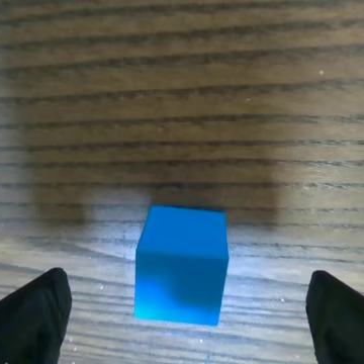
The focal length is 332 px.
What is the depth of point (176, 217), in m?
0.107
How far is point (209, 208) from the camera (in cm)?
11.3
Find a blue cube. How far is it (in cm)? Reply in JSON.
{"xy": [181, 264], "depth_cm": 9.3}
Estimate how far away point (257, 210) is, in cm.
11.4
